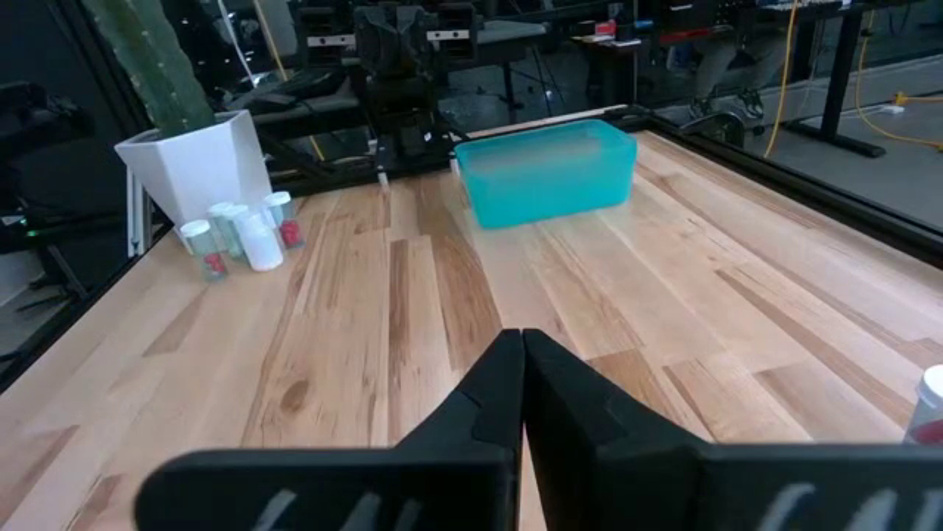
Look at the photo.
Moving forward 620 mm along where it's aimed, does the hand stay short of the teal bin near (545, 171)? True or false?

False

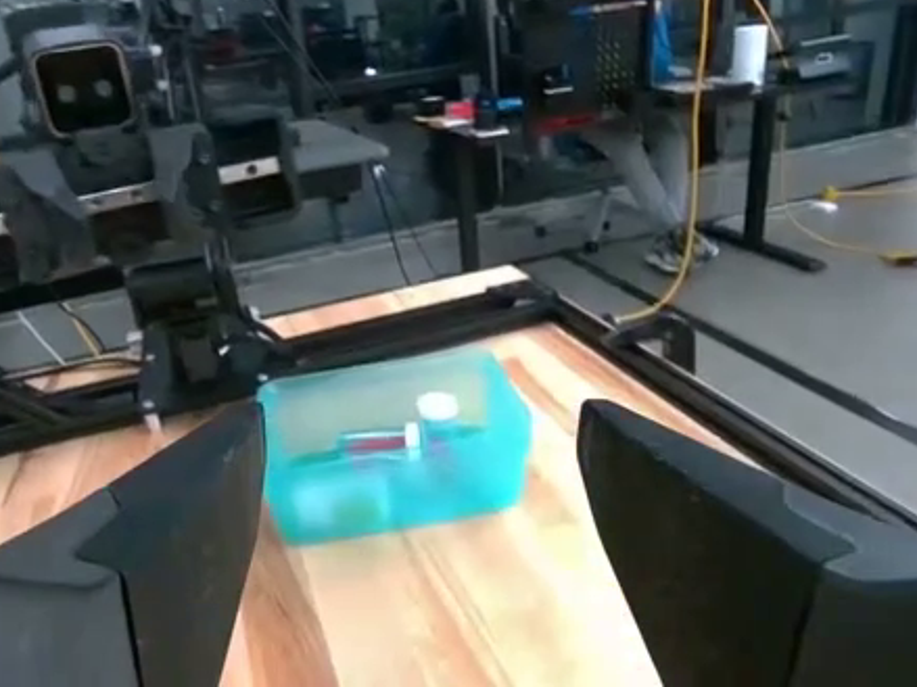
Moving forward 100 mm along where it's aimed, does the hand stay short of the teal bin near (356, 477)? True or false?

True

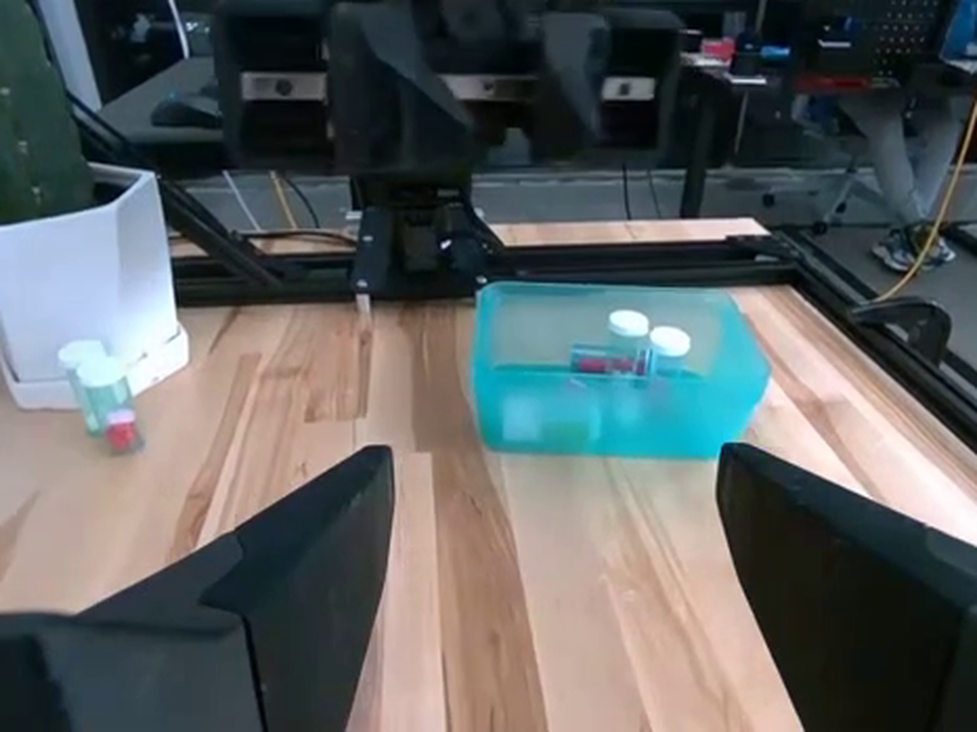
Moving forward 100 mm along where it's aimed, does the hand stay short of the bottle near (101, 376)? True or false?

True

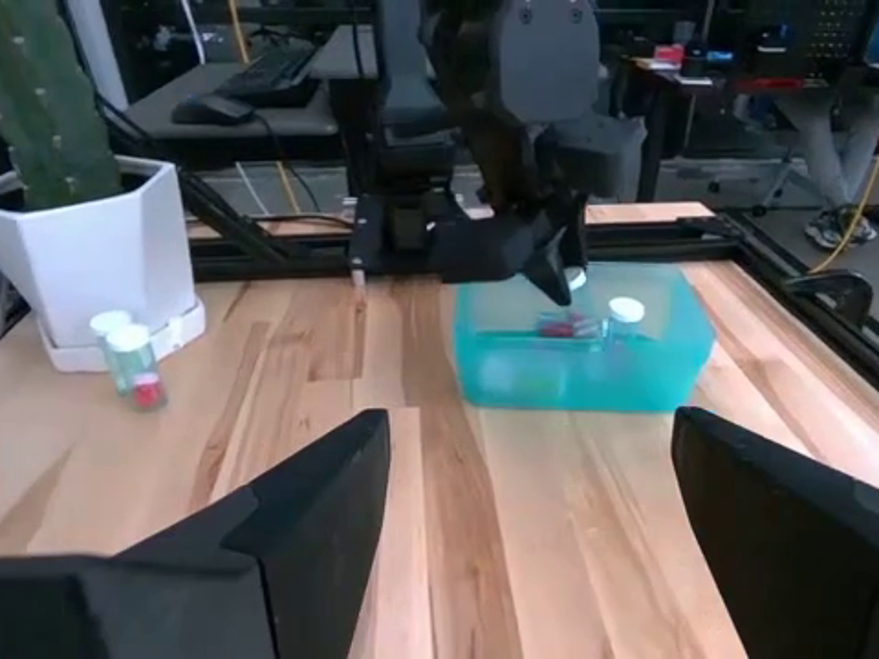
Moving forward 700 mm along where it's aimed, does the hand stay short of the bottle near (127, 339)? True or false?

False

